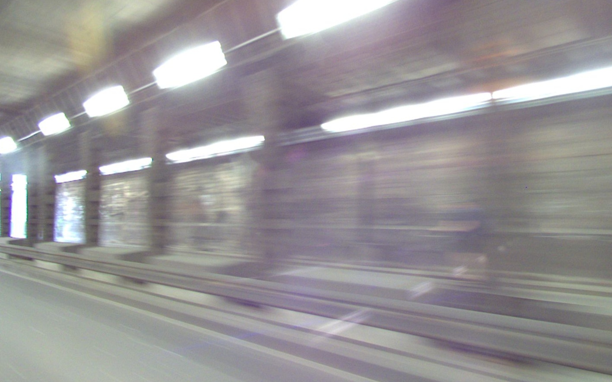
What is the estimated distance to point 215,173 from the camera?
18213 mm

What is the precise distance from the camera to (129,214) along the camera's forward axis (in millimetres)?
23541

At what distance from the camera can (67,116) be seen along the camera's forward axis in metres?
12.0

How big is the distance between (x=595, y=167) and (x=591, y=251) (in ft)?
5.58

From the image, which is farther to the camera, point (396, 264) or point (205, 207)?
point (205, 207)

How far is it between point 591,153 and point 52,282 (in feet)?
40.5

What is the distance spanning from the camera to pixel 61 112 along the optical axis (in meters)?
12.1

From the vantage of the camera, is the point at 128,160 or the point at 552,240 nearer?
the point at 552,240

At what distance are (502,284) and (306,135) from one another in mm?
7703

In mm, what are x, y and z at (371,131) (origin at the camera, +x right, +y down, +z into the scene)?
(1911, -1680, 12382)

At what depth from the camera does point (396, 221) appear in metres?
11.9

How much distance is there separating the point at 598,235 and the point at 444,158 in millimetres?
3857

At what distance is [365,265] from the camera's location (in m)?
12.4

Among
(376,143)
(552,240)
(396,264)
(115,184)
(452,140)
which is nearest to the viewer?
(552,240)

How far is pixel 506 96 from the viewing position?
397cm

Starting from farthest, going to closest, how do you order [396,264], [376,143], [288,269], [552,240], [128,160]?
1. [128,160]
2. [288,269]
3. [376,143]
4. [396,264]
5. [552,240]

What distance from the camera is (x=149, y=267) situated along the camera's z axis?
7.85 meters

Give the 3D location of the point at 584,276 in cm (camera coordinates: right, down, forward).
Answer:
(579, 173, 865)

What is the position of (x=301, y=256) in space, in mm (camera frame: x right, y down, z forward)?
(-125, 2139, 14341)

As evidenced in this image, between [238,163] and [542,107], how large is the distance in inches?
434

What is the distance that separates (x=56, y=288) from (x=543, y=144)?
11.4 metres

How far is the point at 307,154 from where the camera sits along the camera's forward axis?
47.6ft
